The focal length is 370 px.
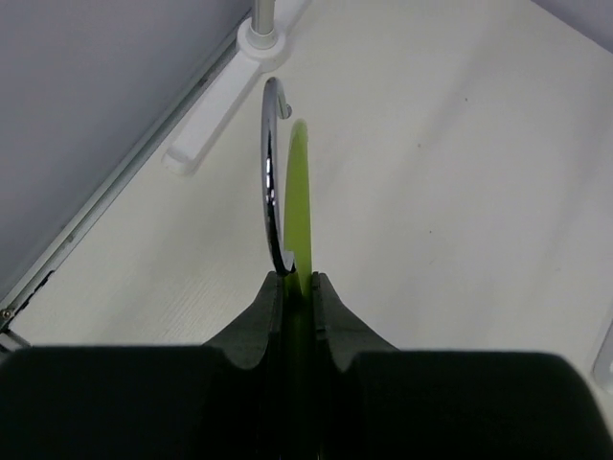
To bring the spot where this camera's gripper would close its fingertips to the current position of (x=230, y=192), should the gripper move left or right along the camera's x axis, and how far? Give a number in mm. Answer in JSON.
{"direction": "left", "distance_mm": 86}

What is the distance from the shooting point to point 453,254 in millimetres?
433

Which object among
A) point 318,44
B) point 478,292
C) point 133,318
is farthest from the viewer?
point 318,44

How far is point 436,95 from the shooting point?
1.535 ft

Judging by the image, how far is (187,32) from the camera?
418 mm

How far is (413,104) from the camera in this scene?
1.518 feet

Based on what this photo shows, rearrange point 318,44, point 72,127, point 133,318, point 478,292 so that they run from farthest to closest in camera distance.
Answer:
point 318,44 > point 478,292 > point 133,318 > point 72,127

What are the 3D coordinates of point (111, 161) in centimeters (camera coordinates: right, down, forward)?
(-22.3, -8.2, 42.2)

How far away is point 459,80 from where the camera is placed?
1.557 ft

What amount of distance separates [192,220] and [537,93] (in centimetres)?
46.4

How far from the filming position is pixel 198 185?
421 mm

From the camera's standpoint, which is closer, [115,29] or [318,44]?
[115,29]

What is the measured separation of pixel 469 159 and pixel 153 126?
381mm

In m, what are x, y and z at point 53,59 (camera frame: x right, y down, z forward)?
(-0.204, -0.139, 0.296)

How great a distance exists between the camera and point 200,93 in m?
0.44

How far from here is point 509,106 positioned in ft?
1.56

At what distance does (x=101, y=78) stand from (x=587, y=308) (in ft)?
1.91

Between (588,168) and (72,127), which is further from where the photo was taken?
(588,168)

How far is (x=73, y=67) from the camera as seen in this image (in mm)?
317

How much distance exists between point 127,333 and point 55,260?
11.2 cm

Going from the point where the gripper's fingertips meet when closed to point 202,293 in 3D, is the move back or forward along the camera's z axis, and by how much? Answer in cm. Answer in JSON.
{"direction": "forward", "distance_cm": 25.1}

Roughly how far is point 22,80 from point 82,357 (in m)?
0.35

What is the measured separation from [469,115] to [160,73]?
1.234 ft

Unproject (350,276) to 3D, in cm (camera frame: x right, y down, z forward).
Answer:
(4.7, 4.8, 41.8)

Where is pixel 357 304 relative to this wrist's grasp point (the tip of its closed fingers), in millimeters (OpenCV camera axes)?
(57, 59, 264)

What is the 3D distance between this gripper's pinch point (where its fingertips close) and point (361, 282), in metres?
0.28

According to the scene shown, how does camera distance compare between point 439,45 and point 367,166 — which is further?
point 439,45
